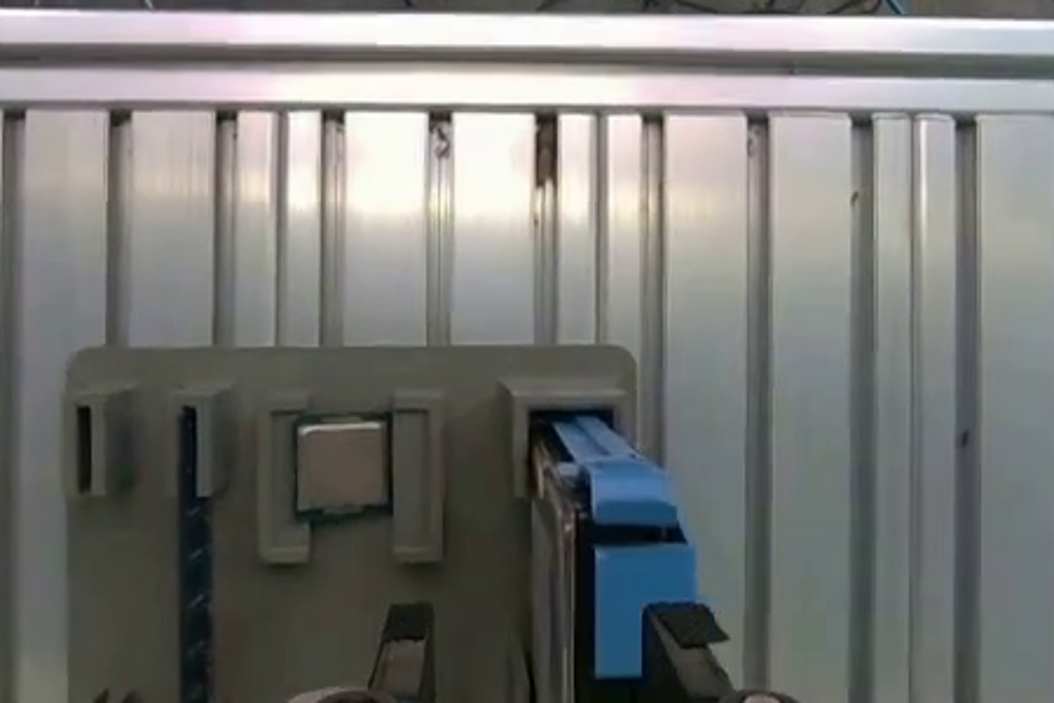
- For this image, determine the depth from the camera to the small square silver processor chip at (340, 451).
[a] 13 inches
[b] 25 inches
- [a]
